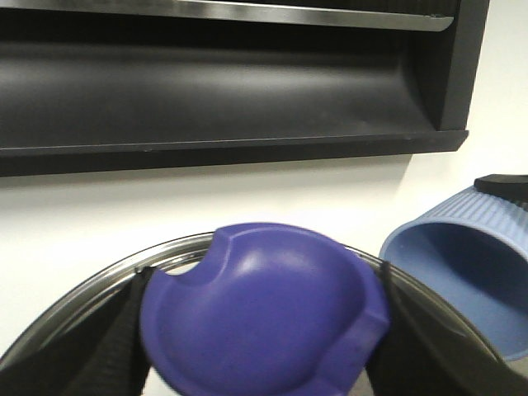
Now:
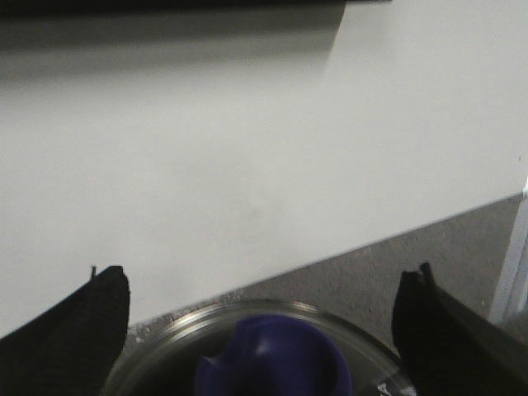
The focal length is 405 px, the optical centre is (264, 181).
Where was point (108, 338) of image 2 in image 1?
on the gripper
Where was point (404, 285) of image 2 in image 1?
on the gripper
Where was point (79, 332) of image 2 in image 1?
on the gripper
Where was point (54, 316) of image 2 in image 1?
on the gripper
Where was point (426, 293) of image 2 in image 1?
on the gripper
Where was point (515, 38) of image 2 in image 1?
out of view
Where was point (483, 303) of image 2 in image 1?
out of view
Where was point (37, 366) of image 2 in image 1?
on the gripper
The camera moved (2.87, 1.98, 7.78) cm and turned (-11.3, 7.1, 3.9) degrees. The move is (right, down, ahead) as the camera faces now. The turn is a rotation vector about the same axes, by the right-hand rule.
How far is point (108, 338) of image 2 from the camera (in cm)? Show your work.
In image 1: it moves with the camera, so can't triangulate
Depth ≈ 9.9 cm
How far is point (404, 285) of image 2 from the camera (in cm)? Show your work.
In image 1: it moves with the camera, so can't triangulate
Depth ≈ 11.0 cm
